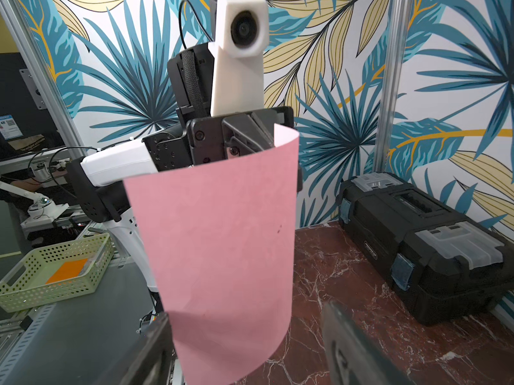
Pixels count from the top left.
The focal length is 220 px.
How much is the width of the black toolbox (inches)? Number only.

9.7

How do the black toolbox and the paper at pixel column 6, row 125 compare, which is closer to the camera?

black toolbox

